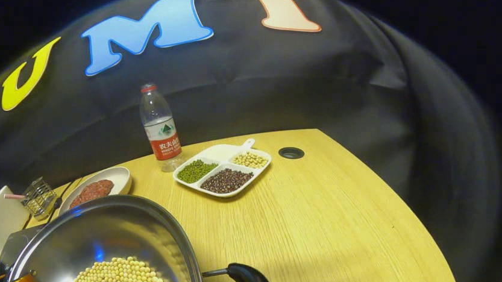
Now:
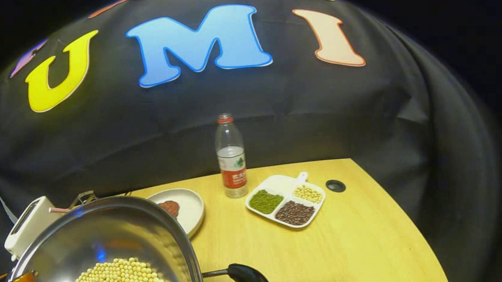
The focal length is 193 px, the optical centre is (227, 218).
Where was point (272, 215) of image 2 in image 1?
[196, 184]
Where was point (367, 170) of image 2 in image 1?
[339, 140]
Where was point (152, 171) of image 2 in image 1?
[99, 154]
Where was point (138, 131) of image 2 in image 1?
[85, 116]
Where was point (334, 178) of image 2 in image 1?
[291, 146]
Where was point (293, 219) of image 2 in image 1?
[222, 187]
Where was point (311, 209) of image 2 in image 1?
[249, 175]
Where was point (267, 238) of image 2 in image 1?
[190, 211]
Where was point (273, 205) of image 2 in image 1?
[203, 174]
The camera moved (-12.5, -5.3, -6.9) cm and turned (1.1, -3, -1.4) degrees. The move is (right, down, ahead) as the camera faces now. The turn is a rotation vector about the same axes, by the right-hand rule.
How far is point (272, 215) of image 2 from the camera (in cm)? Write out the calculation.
Match in image 1: (196, 184)
Lens distortion: too large to triangulate
Depth ~ 39.3 cm
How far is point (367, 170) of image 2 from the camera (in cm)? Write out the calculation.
Match in image 1: (339, 140)
Lens distortion: too large to triangulate
Depth ~ 53.3 cm
